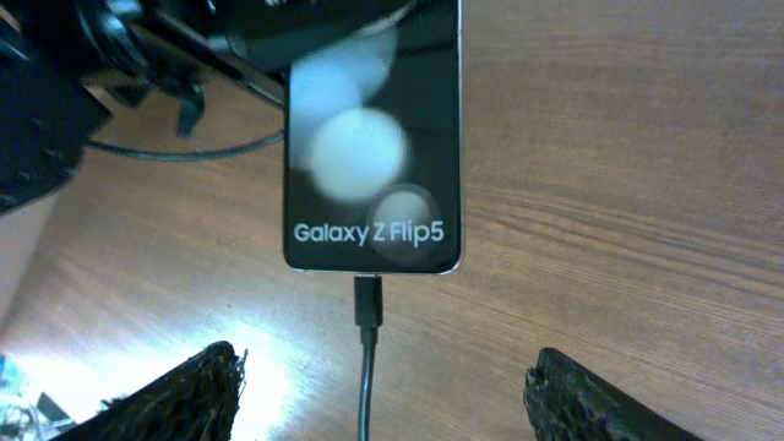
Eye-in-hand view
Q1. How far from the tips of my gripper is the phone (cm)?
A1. approx. 9.1 centimeters

